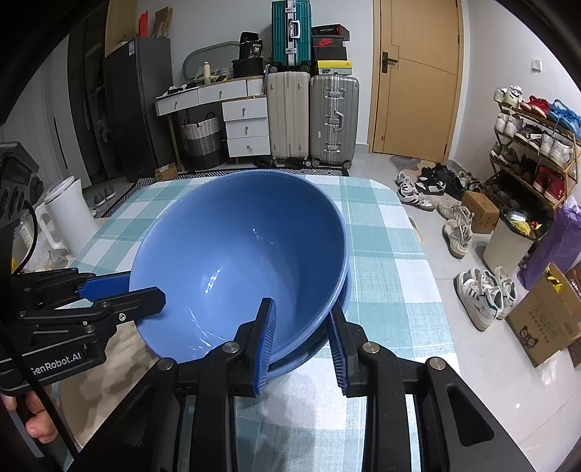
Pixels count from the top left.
Does the gap between the lens and the point at (303,245) exceed 0.1 m? (Y/N)
Answer: Y
Compute the norm of the vector from the point at (160,121) to the point at (395,163).
Answer: 2.51 m
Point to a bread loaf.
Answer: Not found
Does the photo show a teal-and-white checked woven tablecloth? (Y/N)
Answer: Y
